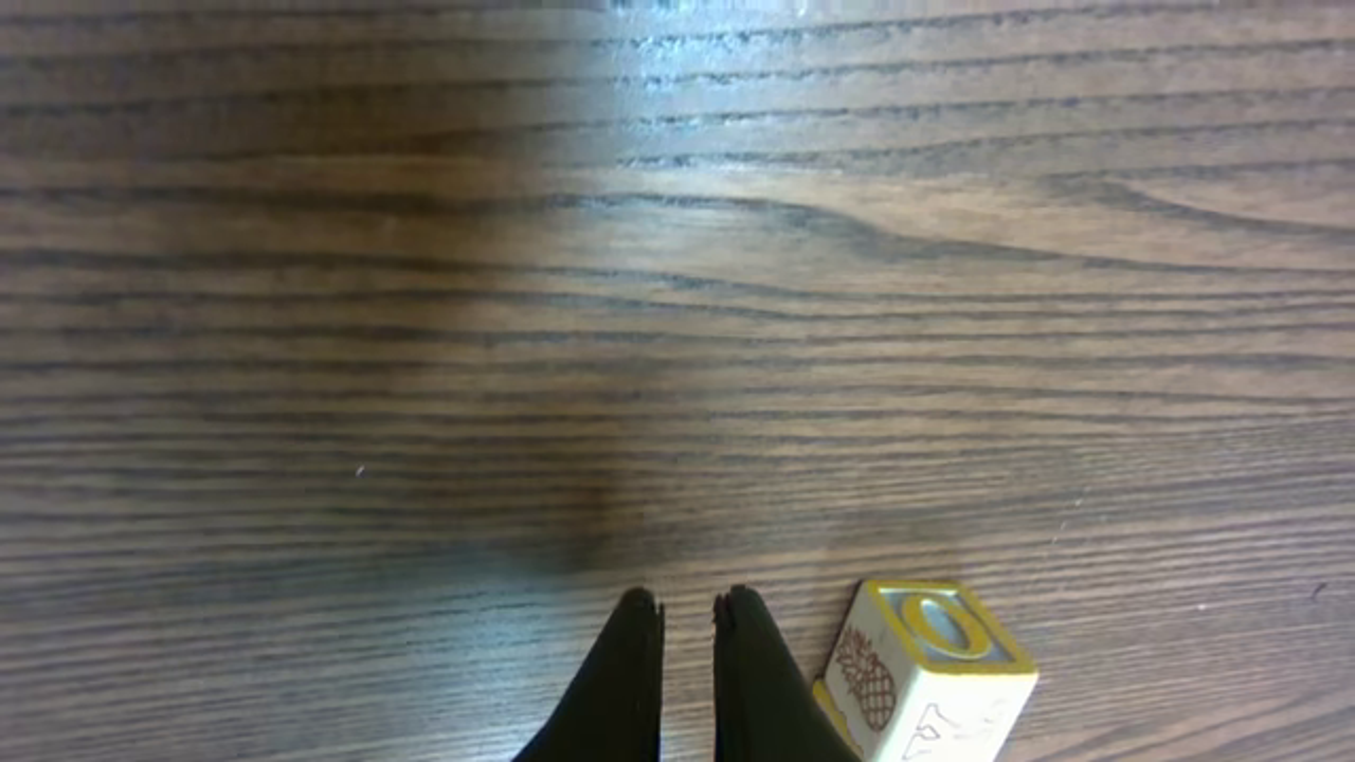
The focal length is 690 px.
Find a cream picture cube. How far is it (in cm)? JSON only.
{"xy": [928, 676], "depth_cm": 13.7}
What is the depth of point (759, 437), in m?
0.140
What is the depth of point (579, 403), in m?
0.129
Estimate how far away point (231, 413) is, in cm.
11.6
